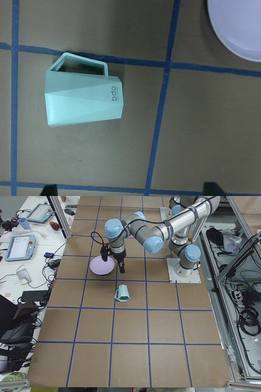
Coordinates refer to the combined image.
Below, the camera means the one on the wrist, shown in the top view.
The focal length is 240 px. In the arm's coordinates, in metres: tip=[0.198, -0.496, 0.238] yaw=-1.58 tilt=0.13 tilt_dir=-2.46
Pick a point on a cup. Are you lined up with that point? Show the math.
Cup: pixel (83, 100)
Spot straight below the gripper: (108, 116)
Error right in the picture ≈ -0.033 m
Error up in the picture ≈ 0.027 m
Picture right, in the arm's axes = (cos(yaw), sin(yaw)) = (cos(-1.58), sin(-1.58)) = (-0.009, -1.000)
Picture up, in the arm's axes = (-sin(yaw), cos(yaw)) = (1.000, -0.009)
Move = error right * picture right + error up * picture up = -0.033 * (-0.009, -1.000) + 0.027 * (1.000, -0.009) = (0.027, 0.033) m
Goal = tip + move = (0.198, -0.496) + (0.027, 0.033) = (0.225, -0.463) m
Distance to move = sqrt(0.027^2 + 0.033^2) = 0.043 m
Lined up (within 0.02 m)? 0.043 >= 0.02, so no
